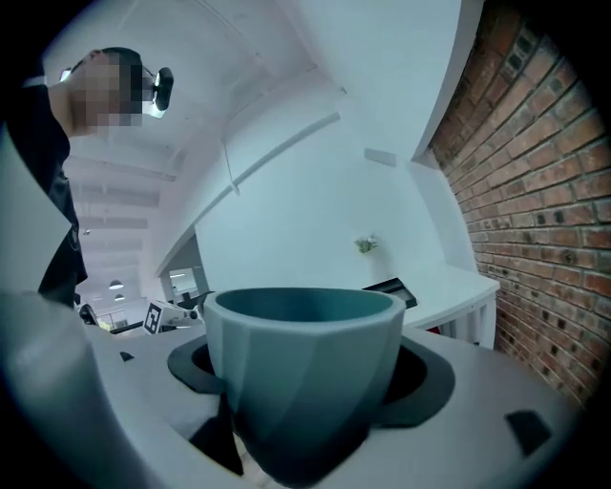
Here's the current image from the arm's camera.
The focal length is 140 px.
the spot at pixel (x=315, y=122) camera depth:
101 centimetres.
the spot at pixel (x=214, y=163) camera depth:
151 centimetres.
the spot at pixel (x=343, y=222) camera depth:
102 centimetres.
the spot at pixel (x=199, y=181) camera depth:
165 centimetres.
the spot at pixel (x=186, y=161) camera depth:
183 centimetres.
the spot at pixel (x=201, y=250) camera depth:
173 centimetres.
